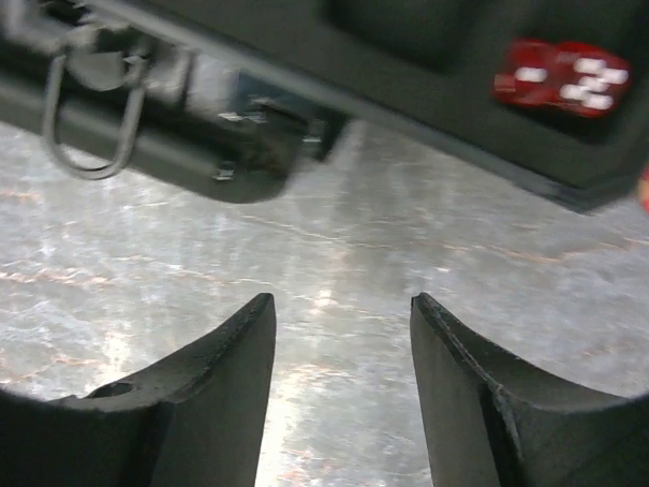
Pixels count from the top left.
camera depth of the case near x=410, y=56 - 0.13 m
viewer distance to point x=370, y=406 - 0.24 m
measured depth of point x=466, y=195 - 0.19 m
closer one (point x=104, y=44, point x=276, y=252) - Point x=104, y=44
